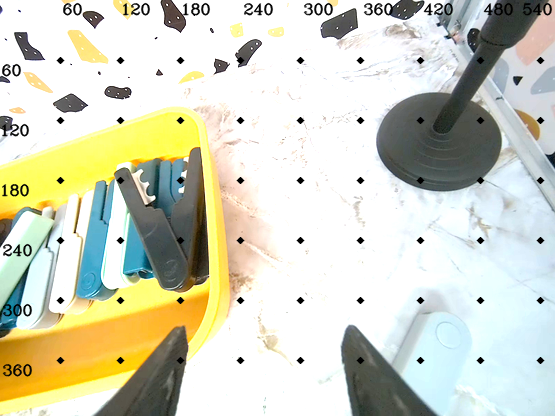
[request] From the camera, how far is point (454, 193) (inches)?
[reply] Depth: 10 inches.
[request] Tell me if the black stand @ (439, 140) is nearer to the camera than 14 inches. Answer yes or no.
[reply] yes
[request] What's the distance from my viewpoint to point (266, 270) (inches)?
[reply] Maybe 10 inches.
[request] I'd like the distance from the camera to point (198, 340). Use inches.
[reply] Estimated at 6 inches.
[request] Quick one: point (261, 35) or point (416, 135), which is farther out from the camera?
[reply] Looks like point (261, 35).
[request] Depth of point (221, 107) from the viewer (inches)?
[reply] About 14 inches from the camera.
